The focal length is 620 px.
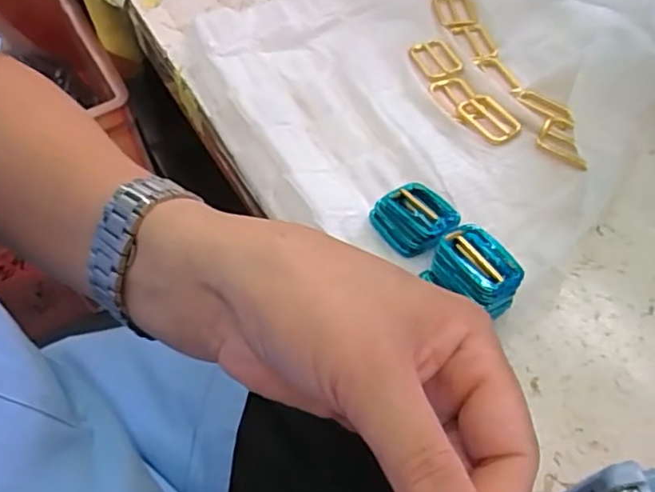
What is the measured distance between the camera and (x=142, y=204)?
0.249 metres

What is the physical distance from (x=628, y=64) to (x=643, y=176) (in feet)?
0.239

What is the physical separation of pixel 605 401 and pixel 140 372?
0.898ft

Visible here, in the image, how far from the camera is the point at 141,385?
15.19 inches

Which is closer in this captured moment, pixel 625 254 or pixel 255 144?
pixel 625 254

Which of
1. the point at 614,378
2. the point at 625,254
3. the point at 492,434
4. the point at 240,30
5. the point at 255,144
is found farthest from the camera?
the point at 240,30

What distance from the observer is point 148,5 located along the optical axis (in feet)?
1.884

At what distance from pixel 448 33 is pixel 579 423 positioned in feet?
1.106

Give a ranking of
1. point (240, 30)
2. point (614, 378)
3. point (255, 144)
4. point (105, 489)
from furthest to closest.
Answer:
1. point (240, 30)
2. point (255, 144)
3. point (614, 378)
4. point (105, 489)

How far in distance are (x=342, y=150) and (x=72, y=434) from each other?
26.6 cm

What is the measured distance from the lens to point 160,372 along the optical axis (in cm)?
38.7

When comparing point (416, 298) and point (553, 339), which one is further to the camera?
point (553, 339)

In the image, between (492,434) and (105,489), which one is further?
(105,489)

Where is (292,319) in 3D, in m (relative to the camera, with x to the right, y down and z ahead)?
(-0.011, 0.024, 0.200)

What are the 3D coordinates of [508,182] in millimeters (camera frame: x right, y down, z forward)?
(119, -41, 408)

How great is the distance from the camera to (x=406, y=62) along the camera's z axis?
1.624ft

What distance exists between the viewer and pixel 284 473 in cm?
37.0

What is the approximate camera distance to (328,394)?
19.7 cm

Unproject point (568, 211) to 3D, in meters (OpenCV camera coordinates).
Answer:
(0.150, -0.021, 0.386)

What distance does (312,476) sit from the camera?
368mm

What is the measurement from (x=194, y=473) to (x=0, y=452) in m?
0.171

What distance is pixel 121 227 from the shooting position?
248 mm

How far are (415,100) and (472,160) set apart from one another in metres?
0.070
